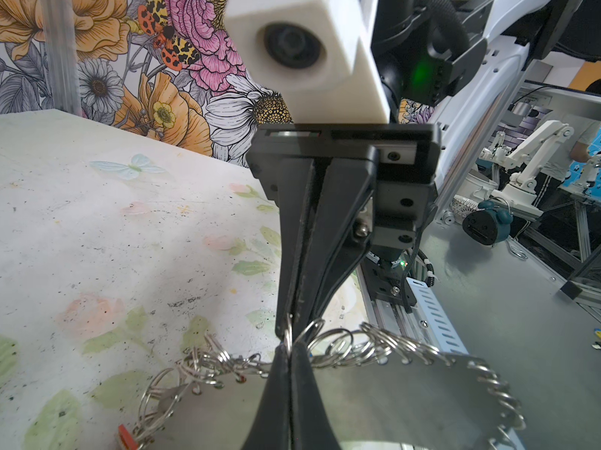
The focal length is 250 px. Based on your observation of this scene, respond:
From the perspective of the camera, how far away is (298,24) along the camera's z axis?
0.219ft

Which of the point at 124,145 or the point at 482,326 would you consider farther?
the point at 124,145

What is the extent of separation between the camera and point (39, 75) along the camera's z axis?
0.550 meters

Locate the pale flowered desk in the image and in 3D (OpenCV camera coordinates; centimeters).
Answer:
[56, 214], at (-30.4, -1.2, 30.3)

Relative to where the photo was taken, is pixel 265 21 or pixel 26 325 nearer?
pixel 265 21

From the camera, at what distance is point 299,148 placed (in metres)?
0.129

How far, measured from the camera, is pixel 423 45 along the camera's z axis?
0.179m

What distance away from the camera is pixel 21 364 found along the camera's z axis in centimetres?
17.7

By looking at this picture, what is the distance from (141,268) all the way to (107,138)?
1.318ft

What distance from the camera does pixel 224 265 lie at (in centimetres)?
32.2

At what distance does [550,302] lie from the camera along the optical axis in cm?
51.5

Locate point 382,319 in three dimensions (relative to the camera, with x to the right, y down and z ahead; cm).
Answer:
(10.3, 11.3, 33.2)

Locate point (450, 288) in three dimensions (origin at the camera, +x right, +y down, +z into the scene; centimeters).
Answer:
(25.7, 10.1, 44.7)

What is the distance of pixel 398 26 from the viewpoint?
0.146m

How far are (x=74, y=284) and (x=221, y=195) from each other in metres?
0.262

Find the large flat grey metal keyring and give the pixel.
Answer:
(389, 393)

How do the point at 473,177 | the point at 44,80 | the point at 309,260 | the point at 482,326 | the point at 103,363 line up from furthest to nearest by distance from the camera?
the point at 473,177 → the point at 44,80 → the point at 482,326 → the point at 103,363 → the point at 309,260

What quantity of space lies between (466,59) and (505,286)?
0.482 meters

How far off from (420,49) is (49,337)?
35.1 cm
